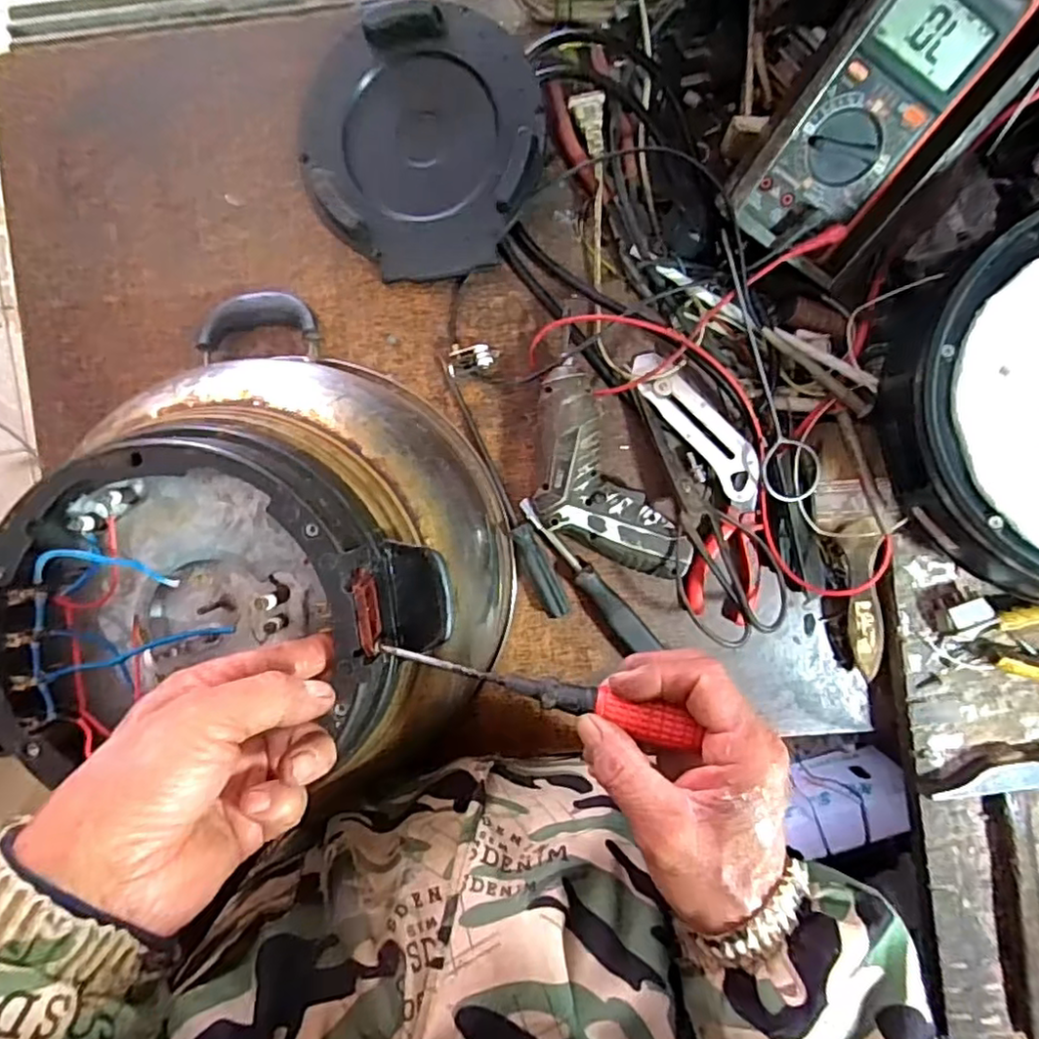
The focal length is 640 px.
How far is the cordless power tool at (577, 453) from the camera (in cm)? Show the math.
Opposite edges: (551, 368), (672, 578)
Real size parallel to the image plane ≈ 18.6 cm
Size in pixels = √((672 - 551)² + (578 - 368)²) = 242 px
Distance from the camera = focal length × real size / size in pixels = 640 × 18.6 / 242 = 49.2 cm
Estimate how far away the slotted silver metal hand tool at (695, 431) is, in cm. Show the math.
Opposite edges: (638, 354), (757, 502)
Real size parallel to the image plane ≈ 14.6 cm
Size in pixels = √((757 - 638)² + (502 - 354)²) = 190 px
Distance from the camera = focal length × real size / size in pixels = 640 × 14.6 / 190 = 49.2 cm
